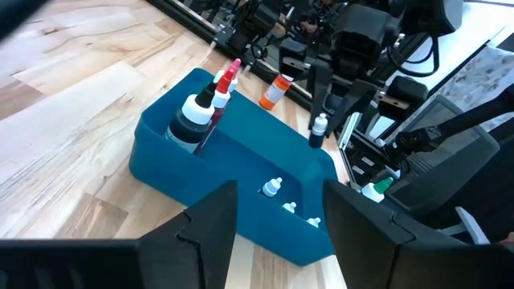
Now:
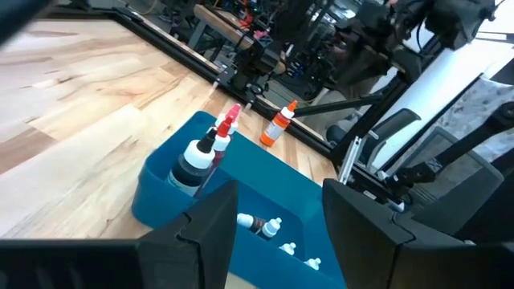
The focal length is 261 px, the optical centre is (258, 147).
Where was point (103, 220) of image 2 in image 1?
[100, 177]
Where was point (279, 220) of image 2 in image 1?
[279, 179]
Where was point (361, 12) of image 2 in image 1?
moved
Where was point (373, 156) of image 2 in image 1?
[372, 124]
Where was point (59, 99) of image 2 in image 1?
[45, 51]
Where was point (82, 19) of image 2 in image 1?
out of view
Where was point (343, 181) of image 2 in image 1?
[342, 147]
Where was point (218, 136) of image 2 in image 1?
[217, 91]
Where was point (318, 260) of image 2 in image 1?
[318, 219]
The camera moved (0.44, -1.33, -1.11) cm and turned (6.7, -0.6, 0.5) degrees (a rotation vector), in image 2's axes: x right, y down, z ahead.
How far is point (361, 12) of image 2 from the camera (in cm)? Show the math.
In image 1: it moved, so can't triangulate
Depth ≈ 42.9 cm
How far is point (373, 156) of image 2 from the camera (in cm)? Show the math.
In image 1: (372, 124)
Lens distortion: small
Corrected for the turn = (372, 124) rotated by (-6.7, 0.6, -0.5) degrees = (375, 154)
Parallax in x = 375 - 373 = 2 px, too small to triangulate
Depth ≈ 232.0 cm
